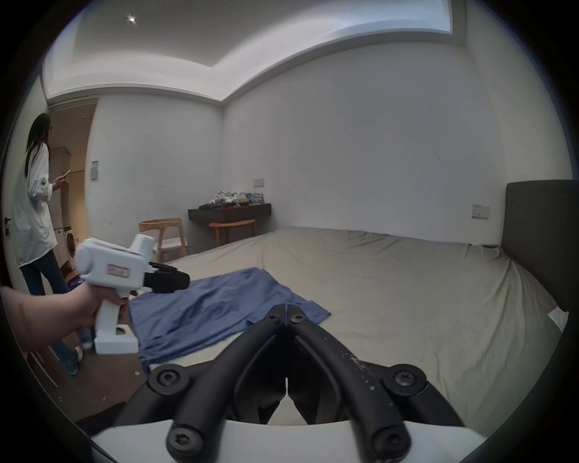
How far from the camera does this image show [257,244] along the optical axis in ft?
3.811

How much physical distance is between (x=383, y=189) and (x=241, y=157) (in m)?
1.722

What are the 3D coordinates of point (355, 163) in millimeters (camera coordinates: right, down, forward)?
(544, -562, 1272)

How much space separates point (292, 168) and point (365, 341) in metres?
1.597

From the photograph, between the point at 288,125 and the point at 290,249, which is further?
the point at 288,125

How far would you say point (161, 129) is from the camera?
4.925 ft

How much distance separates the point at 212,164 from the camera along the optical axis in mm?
2186

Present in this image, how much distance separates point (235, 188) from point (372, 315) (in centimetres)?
220.9

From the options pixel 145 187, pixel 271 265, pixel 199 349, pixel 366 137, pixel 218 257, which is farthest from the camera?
pixel 145 187

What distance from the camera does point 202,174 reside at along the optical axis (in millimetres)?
2095

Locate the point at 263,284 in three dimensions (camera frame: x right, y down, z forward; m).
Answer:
(-0.096, 0.192, 0.604)

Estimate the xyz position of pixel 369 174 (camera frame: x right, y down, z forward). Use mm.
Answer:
(640, -461, 1222)

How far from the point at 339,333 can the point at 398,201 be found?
1.155 metres

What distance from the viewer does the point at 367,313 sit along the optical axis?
41.9 cm

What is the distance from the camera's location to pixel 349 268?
724mm

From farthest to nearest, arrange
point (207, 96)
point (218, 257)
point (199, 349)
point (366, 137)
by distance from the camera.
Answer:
point (207, 96) → point (366, 137) → point (218, 257) → point (199, 349)

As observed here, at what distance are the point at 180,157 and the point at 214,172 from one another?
557 millimetres

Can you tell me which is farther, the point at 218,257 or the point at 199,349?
the point at 218,257

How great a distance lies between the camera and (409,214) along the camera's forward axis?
1.095 m

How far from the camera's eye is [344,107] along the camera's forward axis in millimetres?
1193

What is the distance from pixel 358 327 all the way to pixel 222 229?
144.6 cm

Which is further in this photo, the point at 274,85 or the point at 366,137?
the point at 274,85

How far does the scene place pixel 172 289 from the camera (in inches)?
10.40
